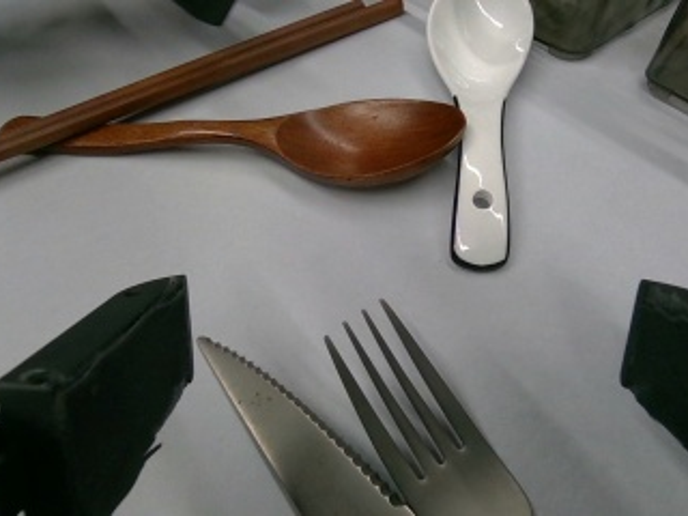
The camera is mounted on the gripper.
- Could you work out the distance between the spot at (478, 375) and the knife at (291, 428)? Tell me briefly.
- About 49 millimetres apart.
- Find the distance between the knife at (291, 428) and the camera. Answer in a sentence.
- It's 115 millimetres away.
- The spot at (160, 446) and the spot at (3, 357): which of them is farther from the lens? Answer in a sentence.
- That would be the spot at (3, 357).
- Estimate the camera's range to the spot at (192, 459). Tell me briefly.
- About 116 millimetres.
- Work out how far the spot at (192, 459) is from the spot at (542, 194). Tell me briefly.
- About 130 millimetres apart.
